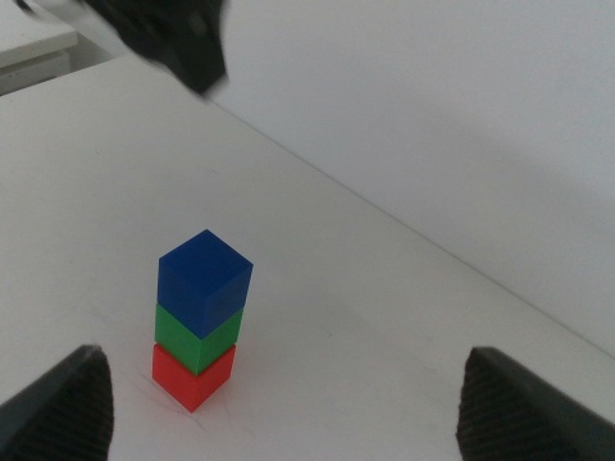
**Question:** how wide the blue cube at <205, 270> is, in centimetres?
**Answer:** 6.9

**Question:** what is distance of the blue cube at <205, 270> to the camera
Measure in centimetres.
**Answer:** 41.6

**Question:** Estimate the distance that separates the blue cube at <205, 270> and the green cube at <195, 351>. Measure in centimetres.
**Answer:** 7.0

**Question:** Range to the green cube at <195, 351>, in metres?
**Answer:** 0.444

